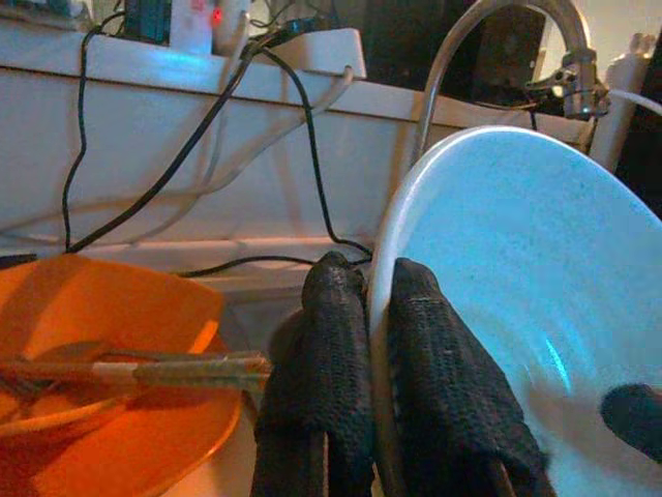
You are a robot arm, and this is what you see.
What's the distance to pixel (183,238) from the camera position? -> Roughly 46.7 centimetres.
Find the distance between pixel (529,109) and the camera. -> Roughly 59.1 centimetres.
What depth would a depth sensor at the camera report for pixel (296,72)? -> Roughly 42.9 centimetres.
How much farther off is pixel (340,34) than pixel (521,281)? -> Roughly 26.0 centimetres.
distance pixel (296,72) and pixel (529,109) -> Roughly 35.5 centimetres.
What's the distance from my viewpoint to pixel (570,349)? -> Roughly 17.1 centimetres.
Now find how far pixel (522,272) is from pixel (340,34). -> Roughly 35.5 centimetres.
